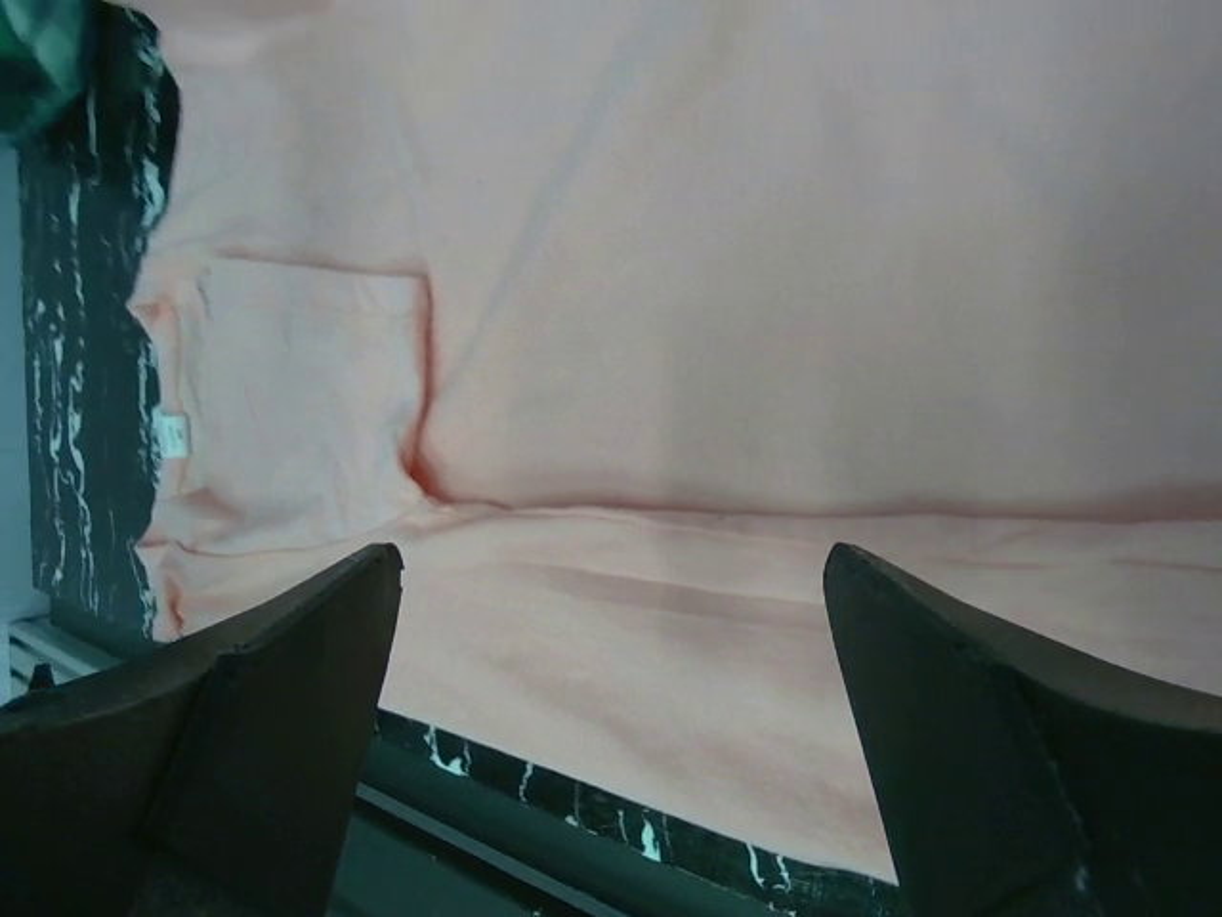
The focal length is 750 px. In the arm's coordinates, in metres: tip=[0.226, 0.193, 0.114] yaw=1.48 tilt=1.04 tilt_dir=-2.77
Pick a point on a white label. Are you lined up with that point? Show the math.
White label: at (172, 425)
Going straight down, the gripper lands at: (802, 532)
Gap right in the image ~ -0.391 m
Gap up in the image ~ 0.051 m
Image right, in the arm's axes = (cos(yaw), sin(yaw)) = (cos(1.48), sin(1.48)) = (0.091, 0.996)
Image up, in the arm's axes = (-sin(yaw), cos(yaw)) = (-0.996, 0.091)
Move = gap right * image right + gap up * image up = -0.391 * (0.091, 0.996) + 0.051 * (-0.996, 0.091) = (-0.086, -0.385) m
Target = tip + move = (0.226, 0.193) + (-0.086, -0.385) = (0.140, -0.192) m
Distance to move = sqrt((-0.086)**2 + (-0.385)**2) = 0.394 m
Lined up (within 0.02 m)? 0.394 >= 0.02, so no
